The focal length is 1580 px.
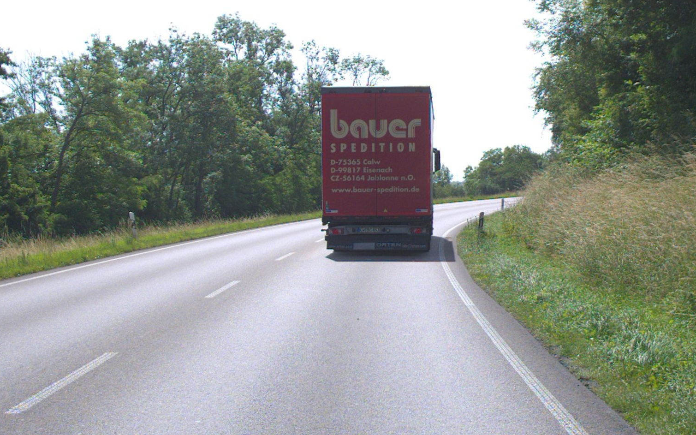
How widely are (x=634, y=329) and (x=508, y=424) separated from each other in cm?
609

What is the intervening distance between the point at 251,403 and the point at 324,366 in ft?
7.48

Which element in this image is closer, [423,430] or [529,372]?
[423,430]

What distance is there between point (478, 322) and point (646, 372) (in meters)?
5.40

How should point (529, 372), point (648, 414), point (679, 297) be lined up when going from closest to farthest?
point (648, 414) < point (529, 372) < point (679, 297)

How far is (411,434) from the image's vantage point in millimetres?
9970

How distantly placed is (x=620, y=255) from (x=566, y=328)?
26.4ft

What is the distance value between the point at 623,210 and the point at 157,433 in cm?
2040

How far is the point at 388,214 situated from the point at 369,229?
0.57m

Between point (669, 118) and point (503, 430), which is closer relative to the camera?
point (503, 430)

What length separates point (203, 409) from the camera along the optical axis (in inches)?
442

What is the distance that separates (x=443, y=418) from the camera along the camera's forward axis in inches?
422

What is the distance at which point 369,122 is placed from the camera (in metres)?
35.9

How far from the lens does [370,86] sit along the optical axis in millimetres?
35900

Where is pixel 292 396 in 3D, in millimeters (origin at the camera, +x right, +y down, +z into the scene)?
(-418, 1333, 11891)

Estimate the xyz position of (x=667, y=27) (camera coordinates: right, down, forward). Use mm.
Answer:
(6545, -3864, 32326)

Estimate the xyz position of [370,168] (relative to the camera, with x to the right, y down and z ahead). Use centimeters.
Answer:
(51, -111, 3593)

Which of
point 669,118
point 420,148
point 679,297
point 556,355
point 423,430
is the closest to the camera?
point 423,430

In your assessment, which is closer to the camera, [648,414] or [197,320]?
[648,414]

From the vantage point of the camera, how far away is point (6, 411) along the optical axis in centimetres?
1107

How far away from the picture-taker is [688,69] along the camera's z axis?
110 ft

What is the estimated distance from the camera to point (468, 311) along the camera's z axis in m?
20.2

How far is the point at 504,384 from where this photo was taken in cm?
1255
